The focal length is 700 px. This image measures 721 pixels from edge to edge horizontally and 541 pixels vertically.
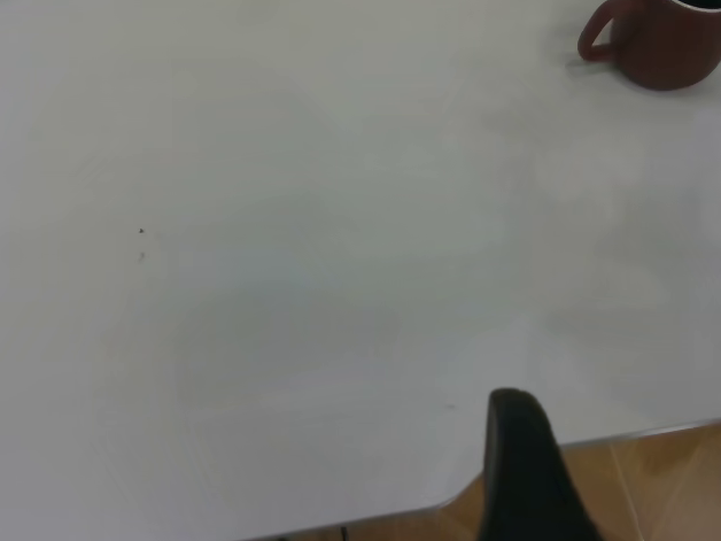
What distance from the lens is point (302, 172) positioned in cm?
56.1

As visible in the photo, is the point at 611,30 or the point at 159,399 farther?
the point at 611,30

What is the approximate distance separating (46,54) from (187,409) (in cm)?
34.8

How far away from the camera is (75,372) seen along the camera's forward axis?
490mm

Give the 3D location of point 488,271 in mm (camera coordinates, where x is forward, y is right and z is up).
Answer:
(521, 95, -1)

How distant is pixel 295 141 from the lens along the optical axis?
575 mm

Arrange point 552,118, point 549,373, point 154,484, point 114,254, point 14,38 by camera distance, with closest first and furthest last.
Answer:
point 154,484
point 549,373
point 114,254
point 552,118
point 14,38

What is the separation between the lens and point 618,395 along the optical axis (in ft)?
1.57

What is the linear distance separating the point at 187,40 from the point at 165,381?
310mm

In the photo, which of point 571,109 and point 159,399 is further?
point 571,109

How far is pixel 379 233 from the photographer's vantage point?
21.11 inches

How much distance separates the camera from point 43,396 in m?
0.48

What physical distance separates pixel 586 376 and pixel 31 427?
375 mm

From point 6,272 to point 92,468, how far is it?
0.17 m

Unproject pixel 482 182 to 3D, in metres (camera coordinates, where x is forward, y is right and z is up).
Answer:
(0.556, 0.097, 0.070)

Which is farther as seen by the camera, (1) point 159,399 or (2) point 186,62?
(2) point 186,62

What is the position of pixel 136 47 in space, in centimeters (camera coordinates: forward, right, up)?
(61.9, -19.4, 19.3)

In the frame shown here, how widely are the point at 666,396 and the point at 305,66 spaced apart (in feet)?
1.27

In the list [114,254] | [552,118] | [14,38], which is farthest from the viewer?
[14,38]

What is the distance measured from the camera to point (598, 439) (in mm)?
466

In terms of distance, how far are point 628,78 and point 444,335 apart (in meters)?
0.29

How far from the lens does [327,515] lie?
17.57 inches

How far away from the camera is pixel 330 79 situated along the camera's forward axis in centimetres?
60.3
